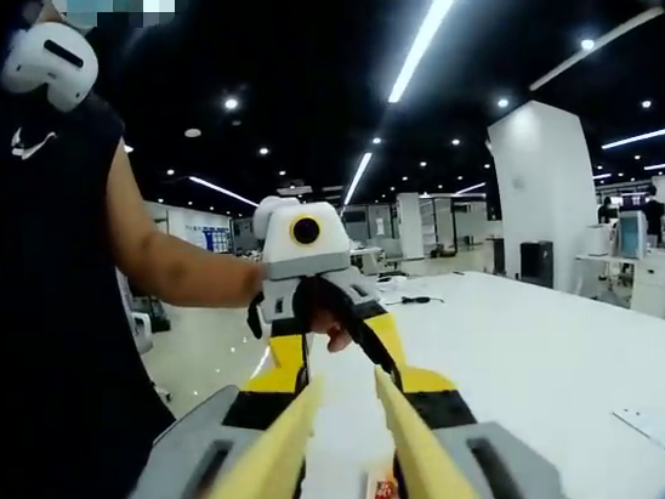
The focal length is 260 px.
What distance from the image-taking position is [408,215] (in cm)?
507.8

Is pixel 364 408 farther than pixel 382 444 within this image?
Yes

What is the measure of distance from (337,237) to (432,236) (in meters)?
5.240

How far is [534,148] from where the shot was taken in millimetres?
2081

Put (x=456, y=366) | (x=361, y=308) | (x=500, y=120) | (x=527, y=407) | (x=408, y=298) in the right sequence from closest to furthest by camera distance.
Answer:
(x=361, y=308) → (x=527, y=407) → (x=456, y=366) → (x=408, y=298) → (x=500, y=120)

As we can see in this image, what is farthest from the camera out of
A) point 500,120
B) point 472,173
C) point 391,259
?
point 391,259

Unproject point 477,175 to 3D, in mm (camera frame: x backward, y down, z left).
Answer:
(-4400, -1521, -2889)

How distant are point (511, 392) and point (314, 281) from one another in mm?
494

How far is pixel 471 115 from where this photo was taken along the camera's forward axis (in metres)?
2.827

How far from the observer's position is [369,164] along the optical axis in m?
4.583

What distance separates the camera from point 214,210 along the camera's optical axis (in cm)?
551.4

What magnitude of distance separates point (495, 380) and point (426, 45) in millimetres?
2226

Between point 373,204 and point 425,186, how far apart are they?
1.178 m

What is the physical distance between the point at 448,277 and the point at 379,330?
1.719m

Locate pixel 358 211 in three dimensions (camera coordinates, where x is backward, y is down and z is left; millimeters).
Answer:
(-5367, -800, -548)

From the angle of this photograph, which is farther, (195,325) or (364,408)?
(195,325)

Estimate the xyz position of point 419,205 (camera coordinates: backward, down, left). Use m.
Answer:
(-5.057, -0.920, -1.794)

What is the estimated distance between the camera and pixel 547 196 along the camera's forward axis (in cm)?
201.5

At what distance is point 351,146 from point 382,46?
2208mm

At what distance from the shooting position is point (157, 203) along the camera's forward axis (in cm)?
485.0

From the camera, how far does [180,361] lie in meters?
2.307

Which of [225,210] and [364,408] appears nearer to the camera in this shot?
[364,408]

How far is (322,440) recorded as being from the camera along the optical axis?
14.42 inches
